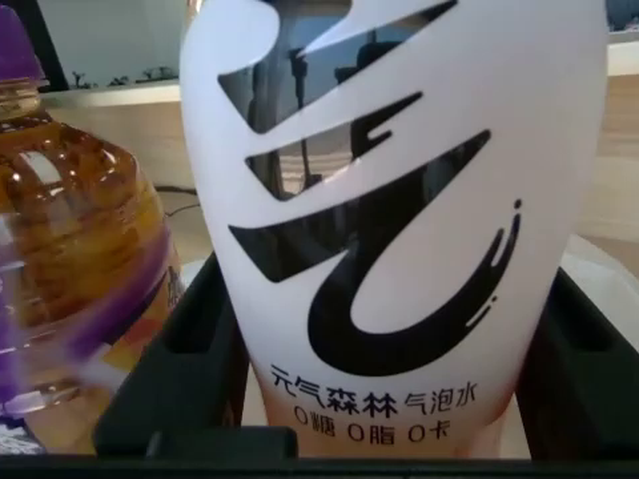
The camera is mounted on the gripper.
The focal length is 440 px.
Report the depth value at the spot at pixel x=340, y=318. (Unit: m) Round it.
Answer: 0.07
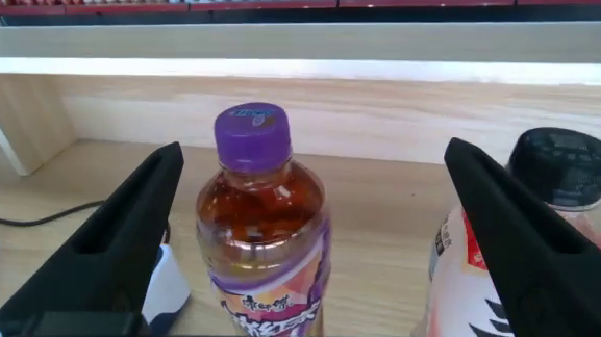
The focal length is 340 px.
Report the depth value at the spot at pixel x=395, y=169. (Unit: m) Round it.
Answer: 0.42
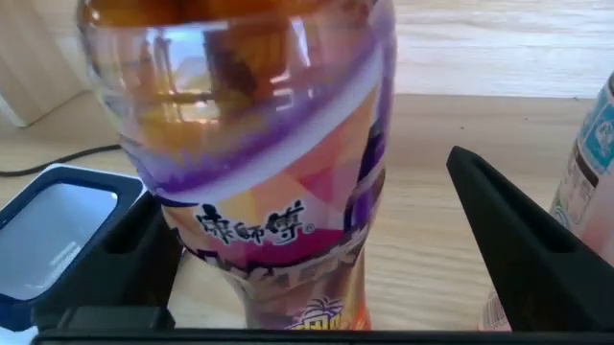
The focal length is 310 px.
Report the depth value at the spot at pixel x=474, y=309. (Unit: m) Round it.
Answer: 0.17
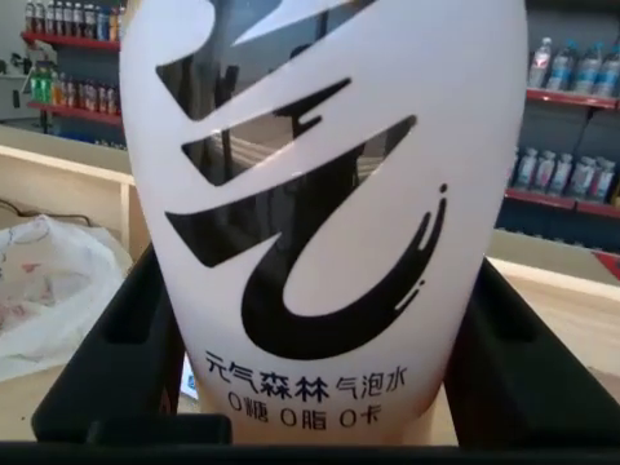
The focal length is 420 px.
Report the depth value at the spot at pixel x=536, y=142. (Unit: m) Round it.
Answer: 2.15
